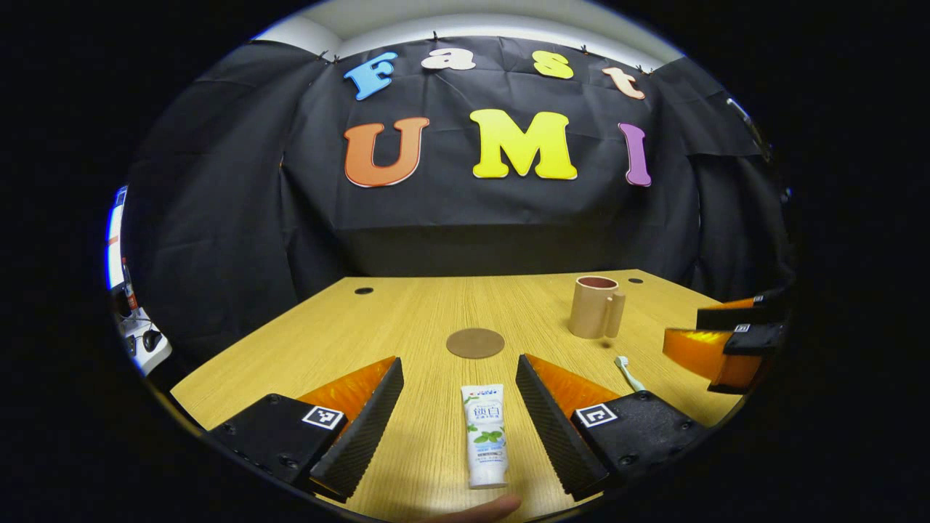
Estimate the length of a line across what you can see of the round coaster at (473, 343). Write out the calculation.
Actual size ≈ 9.1 cm
Edge pixels: (446, 343), (504, 343)
Size in pixels = 504 − 446 = 58 px
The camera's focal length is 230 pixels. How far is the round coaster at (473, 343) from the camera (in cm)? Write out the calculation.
Depth = focal length × actual size / size in pixels = 230 × 9.1 / 58 = 36.1 cm
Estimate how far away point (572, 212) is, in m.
0.73
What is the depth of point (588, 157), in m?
0.69
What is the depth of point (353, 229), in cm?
71.4
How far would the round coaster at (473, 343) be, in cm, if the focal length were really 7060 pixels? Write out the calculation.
Depth = focal length × actual size / size in pixels = 7060 × 9.1 / 58 = 1107.7 cm
